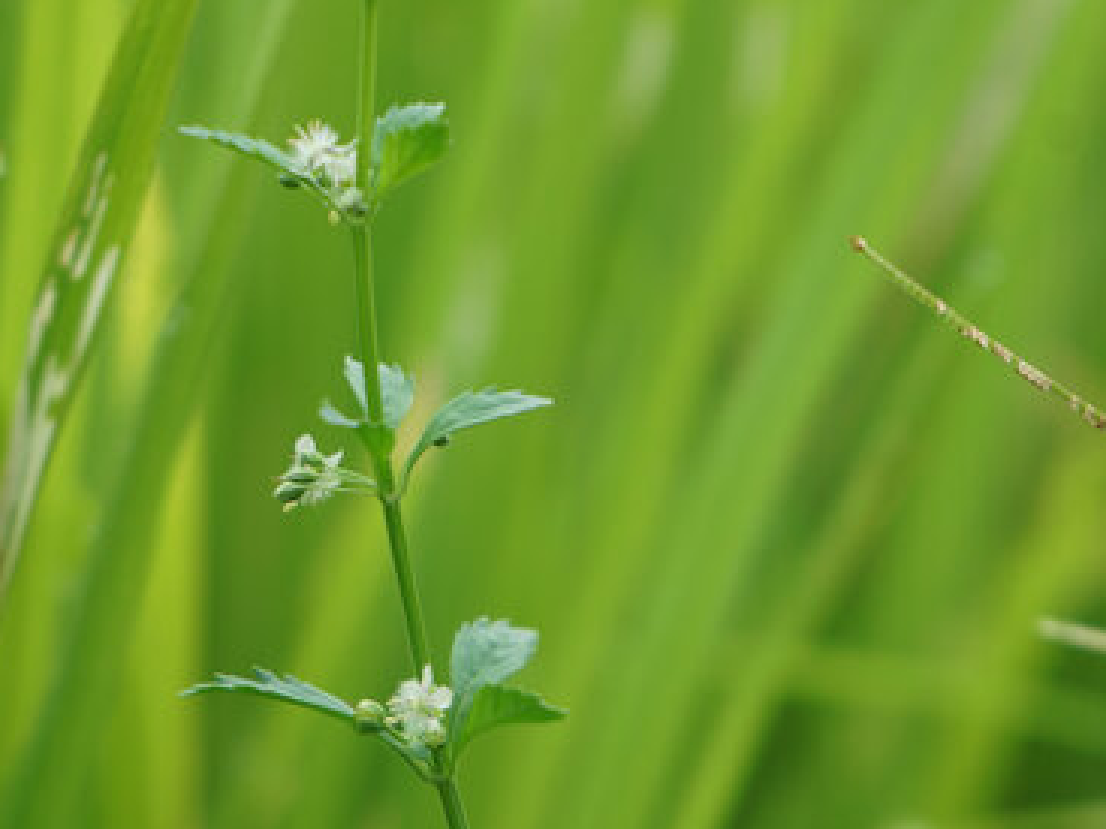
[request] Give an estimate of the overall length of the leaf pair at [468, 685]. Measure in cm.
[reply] I'd say 3.5cm.
